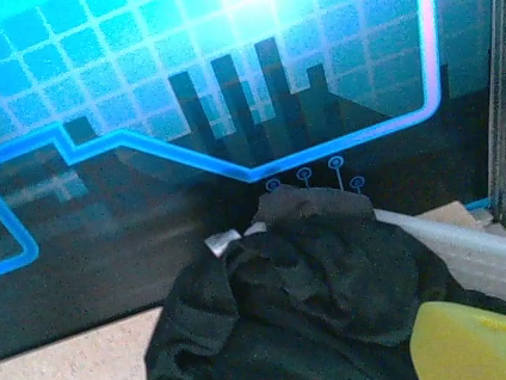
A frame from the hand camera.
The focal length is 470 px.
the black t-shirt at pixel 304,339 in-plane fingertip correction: right: 9.2 cm, then down: 22.6 cm
